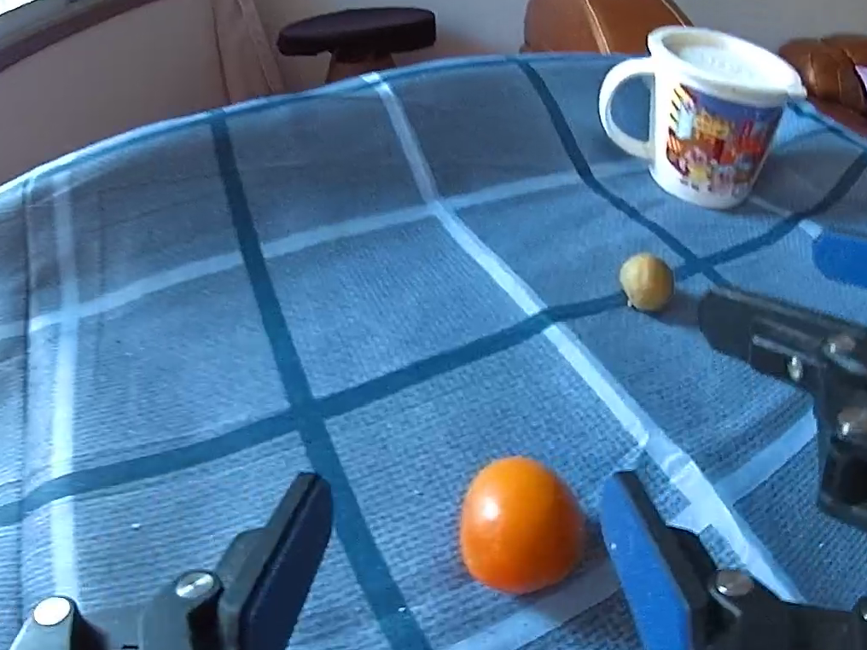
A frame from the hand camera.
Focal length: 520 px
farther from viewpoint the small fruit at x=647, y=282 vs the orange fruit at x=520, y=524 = small fruit
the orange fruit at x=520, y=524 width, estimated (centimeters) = 3.4
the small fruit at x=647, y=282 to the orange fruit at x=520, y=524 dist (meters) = 0.136
